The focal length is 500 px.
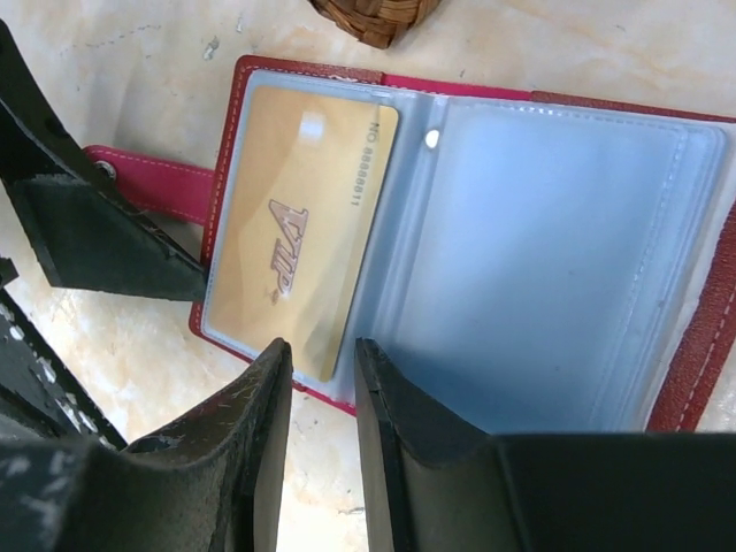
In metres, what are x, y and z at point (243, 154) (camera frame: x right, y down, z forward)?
(-0.043, -0.041, 0.167)

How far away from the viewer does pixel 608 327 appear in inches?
4.69

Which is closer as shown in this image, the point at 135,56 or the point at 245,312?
the point at 245,312

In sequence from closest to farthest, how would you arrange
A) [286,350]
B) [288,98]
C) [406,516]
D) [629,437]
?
[629,437], [406,516], [286,350], [288,98]

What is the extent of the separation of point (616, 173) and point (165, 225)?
160mm

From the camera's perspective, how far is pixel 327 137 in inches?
6.00

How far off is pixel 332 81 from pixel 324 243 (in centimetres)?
5.1

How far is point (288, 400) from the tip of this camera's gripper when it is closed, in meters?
0.02

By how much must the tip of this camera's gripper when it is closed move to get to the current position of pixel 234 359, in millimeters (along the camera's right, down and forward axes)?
(-37, 10, 36)

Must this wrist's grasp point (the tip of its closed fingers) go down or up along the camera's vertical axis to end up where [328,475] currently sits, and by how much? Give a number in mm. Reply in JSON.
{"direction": "down", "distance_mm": 46}

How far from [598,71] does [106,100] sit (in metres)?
0.19

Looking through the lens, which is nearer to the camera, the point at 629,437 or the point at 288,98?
the point at 629,437

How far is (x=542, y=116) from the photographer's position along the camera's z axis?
0.409 ft

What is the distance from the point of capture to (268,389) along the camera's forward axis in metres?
0.10

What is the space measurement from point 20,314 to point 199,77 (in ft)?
0.55

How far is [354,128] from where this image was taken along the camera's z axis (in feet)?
0.49

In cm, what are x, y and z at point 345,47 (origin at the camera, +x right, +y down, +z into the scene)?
(-0.7, -7.2, 15.7)

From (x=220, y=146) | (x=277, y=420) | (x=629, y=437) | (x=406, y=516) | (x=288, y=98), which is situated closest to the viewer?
(x=629, y=437)

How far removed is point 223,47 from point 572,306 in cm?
14.9

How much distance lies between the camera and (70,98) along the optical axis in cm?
22.3

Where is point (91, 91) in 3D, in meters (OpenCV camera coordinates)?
(-0.125, -0.083, 0.216)

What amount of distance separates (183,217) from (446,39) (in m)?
0.12

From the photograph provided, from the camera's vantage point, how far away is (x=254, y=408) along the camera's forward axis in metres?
0.09

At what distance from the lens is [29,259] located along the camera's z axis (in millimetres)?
244

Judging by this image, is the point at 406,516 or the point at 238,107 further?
the point at 238,107

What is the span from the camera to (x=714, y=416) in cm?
11.8

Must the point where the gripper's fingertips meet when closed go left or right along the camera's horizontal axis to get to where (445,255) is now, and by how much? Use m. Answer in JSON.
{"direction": "right", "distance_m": 0.034}
